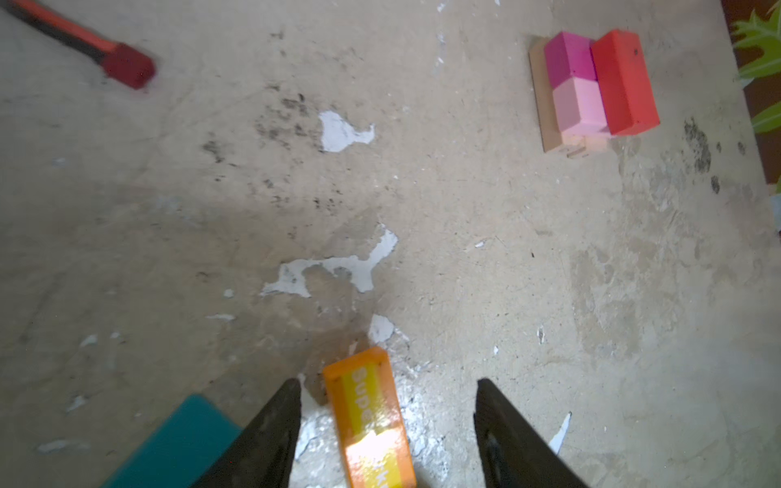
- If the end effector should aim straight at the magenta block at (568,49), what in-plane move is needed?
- Right 11.9 cm; up 11.2 cm.
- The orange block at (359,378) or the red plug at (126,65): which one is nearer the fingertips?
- The orange block.
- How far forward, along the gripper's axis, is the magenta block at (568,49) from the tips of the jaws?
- 14.8 cm.
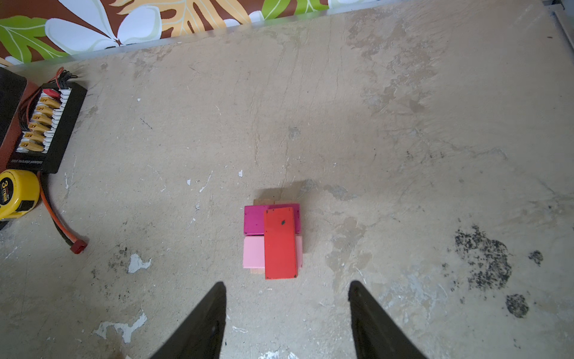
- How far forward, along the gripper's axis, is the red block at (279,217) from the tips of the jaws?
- 9.8 cm.
